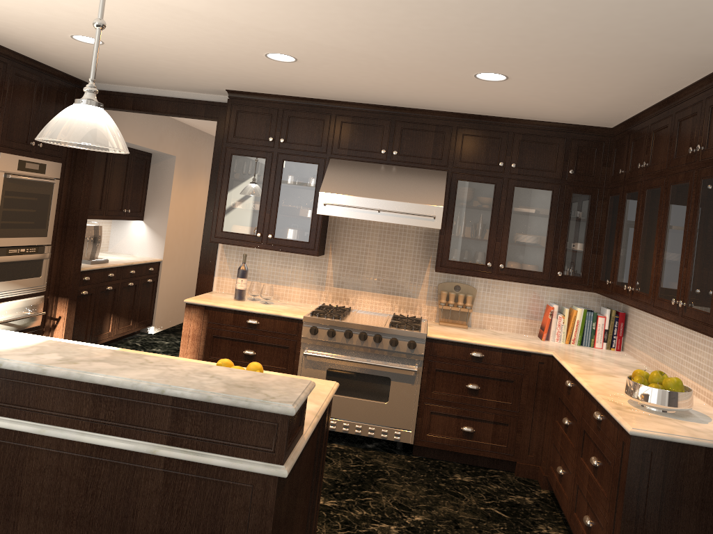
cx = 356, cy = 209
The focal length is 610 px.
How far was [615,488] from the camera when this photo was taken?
2801 millimetres

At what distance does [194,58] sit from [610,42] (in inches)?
101

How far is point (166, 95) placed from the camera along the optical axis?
17.7 ft

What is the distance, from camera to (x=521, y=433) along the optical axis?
4.37 m

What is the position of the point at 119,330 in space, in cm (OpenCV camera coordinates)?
(-255, 131, 661)

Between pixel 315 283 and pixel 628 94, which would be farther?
pixel 315 283

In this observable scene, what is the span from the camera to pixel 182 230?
7.90 metres

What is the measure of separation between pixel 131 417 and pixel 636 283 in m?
3.05

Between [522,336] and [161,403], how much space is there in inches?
141

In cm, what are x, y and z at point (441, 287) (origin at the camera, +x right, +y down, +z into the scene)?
(69, 64, 500)

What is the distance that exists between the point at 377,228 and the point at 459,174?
84 centimetres

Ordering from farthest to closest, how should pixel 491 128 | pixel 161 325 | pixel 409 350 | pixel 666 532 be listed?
pixel 161 325, pixel 491 128, pixel 409 350, pixel 666 532

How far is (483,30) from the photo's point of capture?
9.15 ft

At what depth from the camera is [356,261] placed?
5153 mm

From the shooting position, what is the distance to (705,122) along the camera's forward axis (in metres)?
3.05

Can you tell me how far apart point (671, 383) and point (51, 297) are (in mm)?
4807

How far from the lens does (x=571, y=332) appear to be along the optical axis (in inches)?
187

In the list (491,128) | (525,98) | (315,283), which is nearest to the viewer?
(525,98)

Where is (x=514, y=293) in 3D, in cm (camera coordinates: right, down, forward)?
(128, 68, 500)

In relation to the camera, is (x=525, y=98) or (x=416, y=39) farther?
(x=525, y=98)

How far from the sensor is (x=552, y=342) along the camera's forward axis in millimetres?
4749

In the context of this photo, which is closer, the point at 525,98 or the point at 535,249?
the point at 525,98

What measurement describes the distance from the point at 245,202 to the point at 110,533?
3259mm
